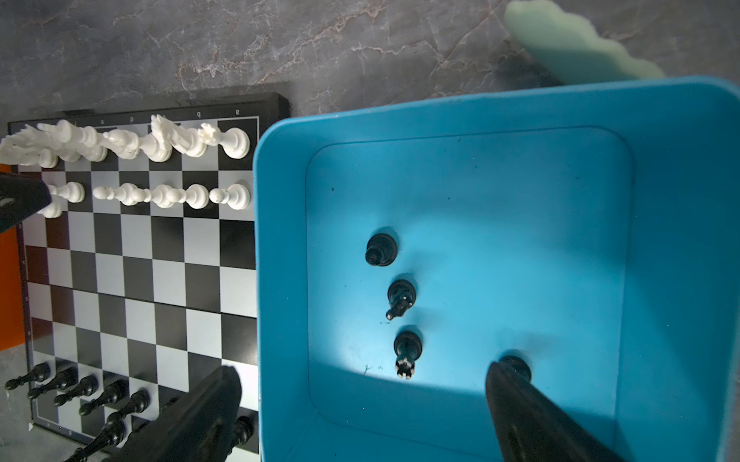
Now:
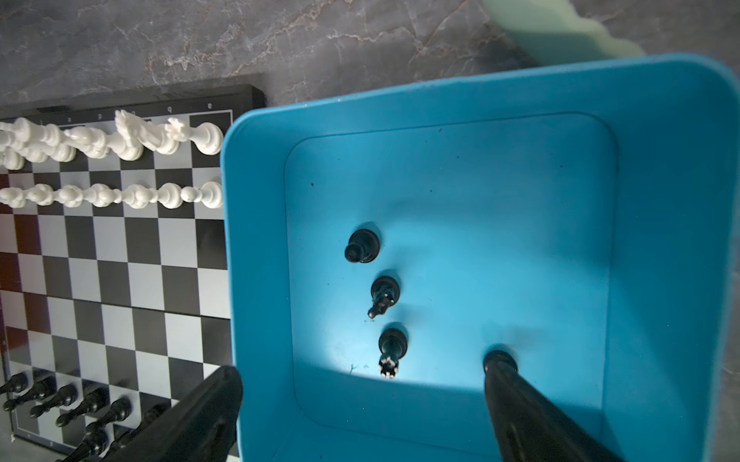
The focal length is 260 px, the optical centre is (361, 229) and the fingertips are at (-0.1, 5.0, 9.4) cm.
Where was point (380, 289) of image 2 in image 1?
[398, 292]
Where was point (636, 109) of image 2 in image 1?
[653, 125]
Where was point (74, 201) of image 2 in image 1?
[106, 199]
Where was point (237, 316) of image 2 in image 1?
[263, 315]
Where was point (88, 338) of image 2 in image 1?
[111, 331]
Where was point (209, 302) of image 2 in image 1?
[230, 299]
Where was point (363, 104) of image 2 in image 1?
[388, 116]
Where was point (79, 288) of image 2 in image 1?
[104, 282]
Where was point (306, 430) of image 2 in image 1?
[320, 429]
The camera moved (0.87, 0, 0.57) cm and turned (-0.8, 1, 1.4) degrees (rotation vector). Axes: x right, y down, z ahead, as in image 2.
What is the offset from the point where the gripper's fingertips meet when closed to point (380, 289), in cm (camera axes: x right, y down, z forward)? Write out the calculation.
In image 1: (398, 292)
Lens distortion: small
Corrected for the turn = (398, 292) rotated by (0.8, -1, -1.4) degrees = (395, 287)
Parallax in x = 395 - 380 = 15 px
Pixels from centre = 395 - 361 = 34 px
Depth = (focal length * move right - pixels from centre * move ahead) / parallax = (260 * 0.87 - 34 * 0.57) / 15 = (226.2 - 19.38) / 15 = 206.82 / 15 = 13.8 cm
Right of the camera ~ 1.0 cm
Down from the camera ~ 3.0 cm
From the fingertips = (right, down, depth) - fingertips = (1.0, 3.0, 13.8) - (-0.1, 5.0, 9.4) = (1.1, -2.0, 4.4) cm
Is that point where the fingertips would close? no
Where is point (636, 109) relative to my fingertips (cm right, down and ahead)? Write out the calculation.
In image 1: (653, 125)
Lens distortion: small
Corrected for the turn = (653, 125) rotated by (0.8, -1, -1.4) degrees = (642, 116)
Parallax in y = 116 - 109 = 7 px, too small to triangulate
Depth by eye ~ 10.7 cm
Right of the camera ~ 11.4 cm
Down from the camera ~ -4.7 cm
From the fingertips = (right, down, depth) - fingertips = (11.4, -4.7, 10.7) - (-0.1, 5.0, 9.4) = (11.5, -9.7, 1.3) cm
Is that point where the fingertips would close? no
